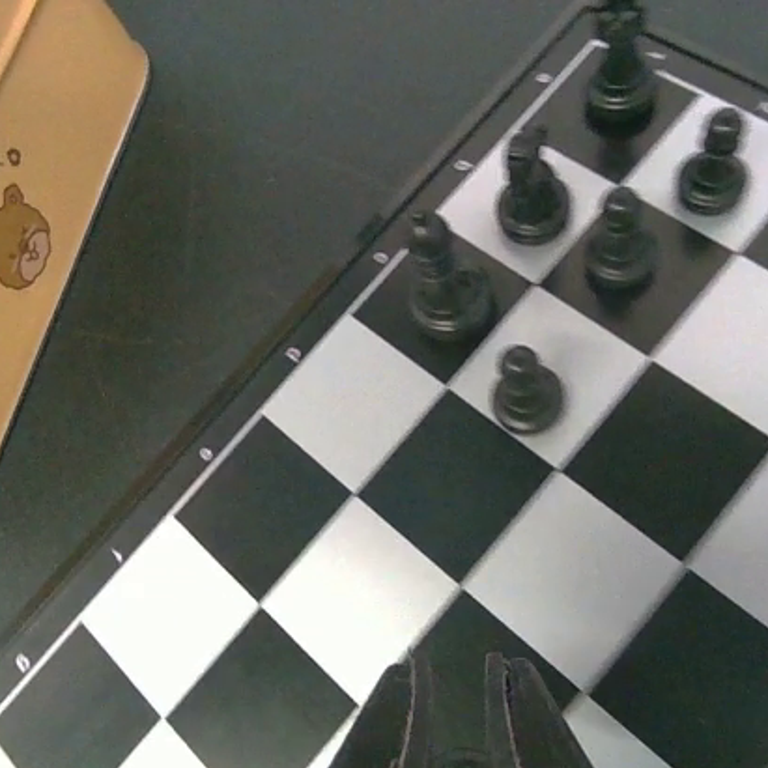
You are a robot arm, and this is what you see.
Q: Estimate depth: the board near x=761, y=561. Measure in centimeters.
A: Approx. 13.9 centimeters.
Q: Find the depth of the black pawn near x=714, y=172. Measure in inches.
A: Approx. 6.2 inches.
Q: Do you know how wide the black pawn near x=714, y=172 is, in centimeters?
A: Approx. 1.1 centimeters.
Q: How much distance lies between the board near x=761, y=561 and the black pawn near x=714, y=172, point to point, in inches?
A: Approx. 3.3 inches.
